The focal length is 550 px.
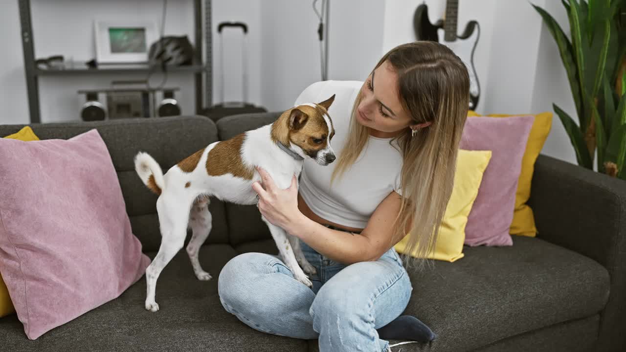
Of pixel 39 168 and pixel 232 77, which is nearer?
pixel 39 168

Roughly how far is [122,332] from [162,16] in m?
3.29

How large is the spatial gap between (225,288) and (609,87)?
5.76 feet

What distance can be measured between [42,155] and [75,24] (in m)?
2.93

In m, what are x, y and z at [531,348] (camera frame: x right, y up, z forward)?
(0.73, -0.57, 1.82)

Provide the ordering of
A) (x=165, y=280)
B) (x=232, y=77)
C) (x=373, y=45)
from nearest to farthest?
(x=165, y=280) → (x=373, y=45) → (x=232, y=77)

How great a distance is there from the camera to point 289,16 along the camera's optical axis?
3.97 meters

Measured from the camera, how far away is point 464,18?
2.79 meters

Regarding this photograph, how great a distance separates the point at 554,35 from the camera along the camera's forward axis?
95.1 inches

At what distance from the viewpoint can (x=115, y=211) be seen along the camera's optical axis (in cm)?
168

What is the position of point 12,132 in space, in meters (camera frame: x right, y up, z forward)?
(-0.95, 0.14, 1.74)

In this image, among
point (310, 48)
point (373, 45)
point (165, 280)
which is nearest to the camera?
point (165, 280)

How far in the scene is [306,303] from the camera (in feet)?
4.80

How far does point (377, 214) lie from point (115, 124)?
39.0 inches

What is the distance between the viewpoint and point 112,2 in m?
4.09

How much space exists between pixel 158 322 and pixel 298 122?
25.8 inches

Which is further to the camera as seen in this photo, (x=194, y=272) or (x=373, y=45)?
(x=373, y=45)

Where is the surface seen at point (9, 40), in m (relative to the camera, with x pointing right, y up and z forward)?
(-2.16, 0.96, 3.90)

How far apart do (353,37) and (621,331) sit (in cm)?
193

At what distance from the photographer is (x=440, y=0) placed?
2.75 m

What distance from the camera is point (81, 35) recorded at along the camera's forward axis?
4.09 metres

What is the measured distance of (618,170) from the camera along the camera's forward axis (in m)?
2.23
